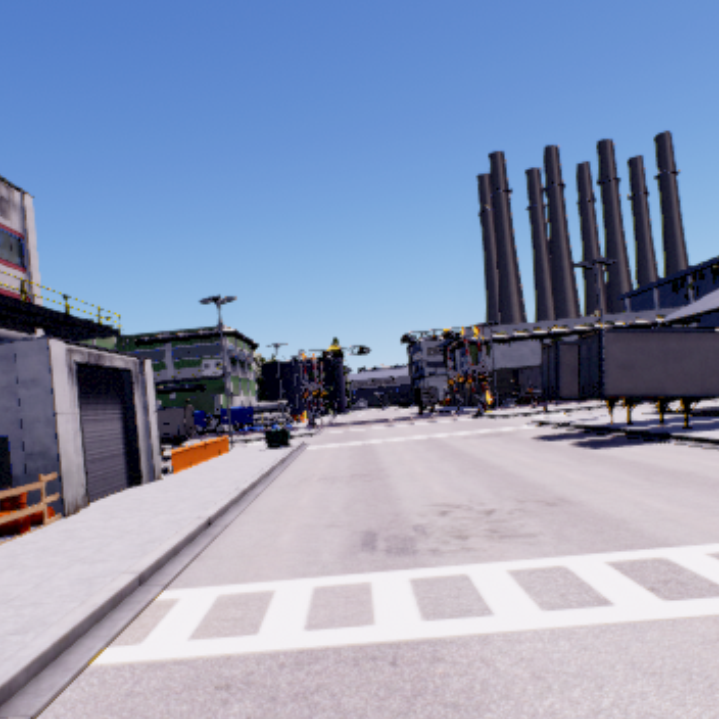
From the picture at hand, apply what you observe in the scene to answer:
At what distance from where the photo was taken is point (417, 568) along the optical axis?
9.89 metres

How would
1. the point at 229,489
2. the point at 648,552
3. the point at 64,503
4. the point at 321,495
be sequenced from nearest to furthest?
the point at 648,552 → the point at 64,503 → the point at 321,495 → the point at 229,489

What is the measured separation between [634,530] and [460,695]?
22.4ft

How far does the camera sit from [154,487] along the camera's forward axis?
23.0m

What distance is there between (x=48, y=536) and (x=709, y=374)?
2492cm

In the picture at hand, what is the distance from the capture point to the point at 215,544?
13.1 meters

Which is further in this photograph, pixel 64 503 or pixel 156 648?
pixel 64 503

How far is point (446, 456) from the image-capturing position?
27217 mm

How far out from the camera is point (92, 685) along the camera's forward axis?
20.9ft

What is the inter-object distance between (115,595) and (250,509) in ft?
28.0

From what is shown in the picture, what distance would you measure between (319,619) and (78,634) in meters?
2.95

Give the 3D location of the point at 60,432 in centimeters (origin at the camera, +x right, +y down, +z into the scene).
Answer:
(-817, 204, 1724)

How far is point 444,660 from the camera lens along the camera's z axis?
6364 mm

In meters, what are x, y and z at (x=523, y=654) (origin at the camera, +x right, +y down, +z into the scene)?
(1.61, 2.94, 6.37)

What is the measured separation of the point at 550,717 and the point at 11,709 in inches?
191

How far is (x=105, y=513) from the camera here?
17.2 metres

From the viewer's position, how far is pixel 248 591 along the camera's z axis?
940cm

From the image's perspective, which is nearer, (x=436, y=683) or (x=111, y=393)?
(x=436, y=683)

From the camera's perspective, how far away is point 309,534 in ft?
43.7

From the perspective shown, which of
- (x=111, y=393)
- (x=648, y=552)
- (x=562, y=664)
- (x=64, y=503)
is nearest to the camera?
(x=562, y=664)

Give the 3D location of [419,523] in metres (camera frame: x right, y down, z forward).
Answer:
(1.21, 3.46, 13.39)

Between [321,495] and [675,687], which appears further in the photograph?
[321,495]

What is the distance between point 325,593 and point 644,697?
4.64 metres
